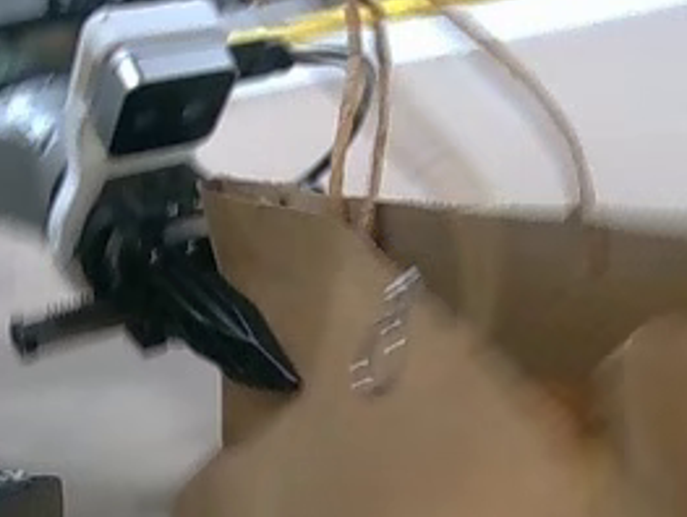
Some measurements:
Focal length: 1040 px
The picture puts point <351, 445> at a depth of 301 mm.
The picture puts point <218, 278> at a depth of 355 mm.
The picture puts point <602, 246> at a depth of 294 mm.
